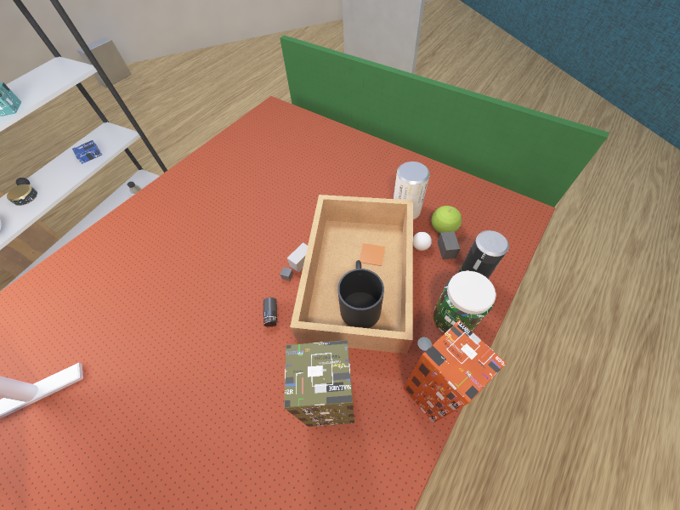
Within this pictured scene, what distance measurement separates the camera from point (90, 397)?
1.829ft

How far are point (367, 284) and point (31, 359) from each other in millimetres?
643

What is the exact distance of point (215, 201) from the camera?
0.799m

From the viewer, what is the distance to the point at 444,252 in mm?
656

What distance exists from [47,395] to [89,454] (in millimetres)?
142

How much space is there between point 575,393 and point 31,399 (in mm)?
1693

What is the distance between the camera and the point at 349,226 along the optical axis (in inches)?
28.86

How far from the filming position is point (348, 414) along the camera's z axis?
423 millimetres

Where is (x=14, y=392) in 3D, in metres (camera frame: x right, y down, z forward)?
(-0.526, 0.221, 0.518)

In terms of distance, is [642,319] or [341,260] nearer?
[341,260]

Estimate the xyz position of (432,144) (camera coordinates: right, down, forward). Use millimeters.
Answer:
(268, -322, 932)

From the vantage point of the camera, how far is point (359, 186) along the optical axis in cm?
80.5

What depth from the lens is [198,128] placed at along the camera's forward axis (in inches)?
94.66

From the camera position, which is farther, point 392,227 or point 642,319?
point 642,319

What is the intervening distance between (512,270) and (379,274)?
0.270 m

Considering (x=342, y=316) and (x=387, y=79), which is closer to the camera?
(x=342, y=316)

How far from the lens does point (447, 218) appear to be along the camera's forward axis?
26.30 inches

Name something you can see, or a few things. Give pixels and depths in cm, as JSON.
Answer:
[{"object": "box", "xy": [452, 372], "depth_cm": 36.3}, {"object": "block", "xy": [297, 257], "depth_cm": 65.7}, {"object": "tile", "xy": [371, 254], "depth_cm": 68.6}, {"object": "jar", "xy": [464, 301], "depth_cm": 49.4}]
